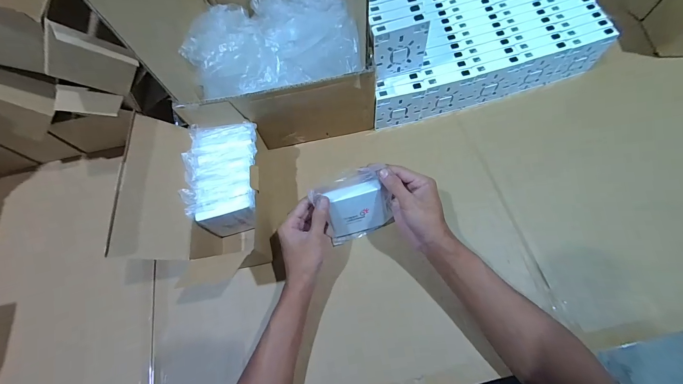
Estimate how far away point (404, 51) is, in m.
0.451
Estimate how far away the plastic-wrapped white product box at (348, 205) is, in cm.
44.6
